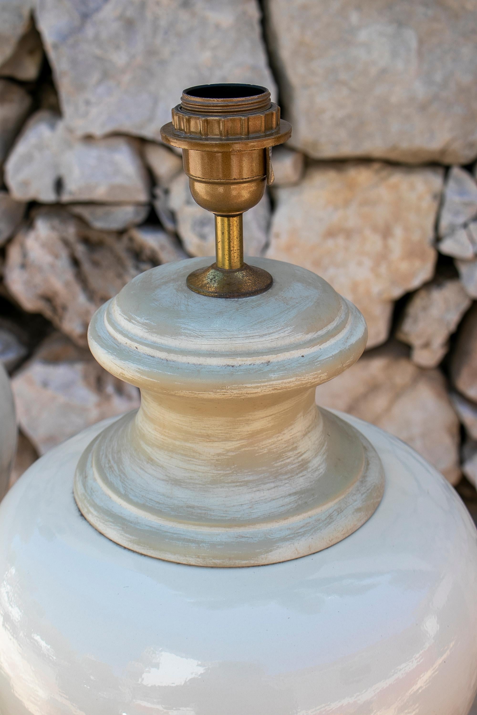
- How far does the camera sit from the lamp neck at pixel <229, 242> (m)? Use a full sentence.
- The scene depth at the lamp neck at pixel <229, 242> is 0.447 metres.
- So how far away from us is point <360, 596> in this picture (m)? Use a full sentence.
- Measured from the camera, point <360, 596> is 0.414 metres away.
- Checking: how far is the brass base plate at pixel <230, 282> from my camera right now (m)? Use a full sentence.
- The range from the camera to the brass base plate at pixel <230, 282> is 0.443 metres.
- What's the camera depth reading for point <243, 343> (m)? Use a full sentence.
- The range from the camera to point <243, 343> is 0.412 metres.
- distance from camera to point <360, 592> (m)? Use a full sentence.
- The range from the camera to point <360, 592> is 0.415 metres.
